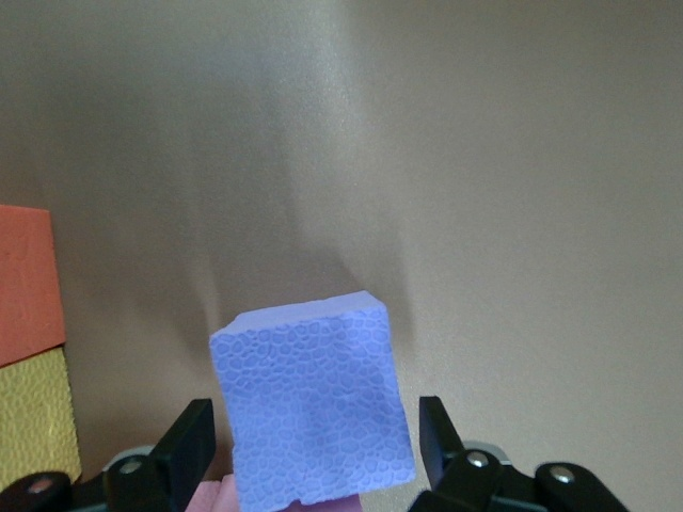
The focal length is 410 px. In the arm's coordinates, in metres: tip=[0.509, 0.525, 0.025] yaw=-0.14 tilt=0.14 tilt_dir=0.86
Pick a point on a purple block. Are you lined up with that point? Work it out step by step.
Purple block: at (313, 412)
Where the gripper would land: (316, 407)
Gap right in the image ≈ -0.003 m
Gap up in the image ≈ 0.011 m
Image right, in the arm's axes = (cos(yaw), sin(yaw)) = (cos(-0.14), sin(-0.14)) = (0.990, -0.140)
Image up, in the arm's axes = (-sin(yaw), cos(yaw)) = (0.140, 0.990)
Move = gap right × image right + gap up × image up = -0.003 × (0.990, -0.140) + 0.011 × (0.140, 0.990) = (-0.001, 0.011) m
New position = tip + move = (0.509, 0.525) + (-0.001, 0.011) = (0.508, 0.536) m
Distance to move = √((-0.001)² + 0.011²) = 0.011 m
Lined up (within 0.02 m)? 0.011 < 0.02, so yes
